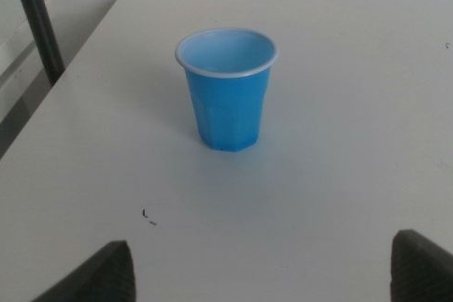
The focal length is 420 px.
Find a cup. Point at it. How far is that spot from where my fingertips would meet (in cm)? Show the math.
Where the fingertips would meet: pixel (266, 268), depth ≈ 11.9 cm
Cup: pixel (225, 88), depth ≈ 29.5 cm
Forward = object depth - fingertip depth = 29.5 - 11.9 = 17.6 cm
Right of the fingertips ≈ -2.2 cm
Down from the fingertips ≈ -8.0 cm
Total distance = sqrt(forward^2 + right^2 + down^2) = sqrt(17.6^2 + (-2.2)^2 + (-8.0)^2) = 19.5 cm
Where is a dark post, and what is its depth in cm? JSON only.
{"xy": [42, 32], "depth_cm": 40.7}
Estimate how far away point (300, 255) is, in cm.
26.8
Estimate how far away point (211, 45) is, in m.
0.336
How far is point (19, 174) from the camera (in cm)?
32.3
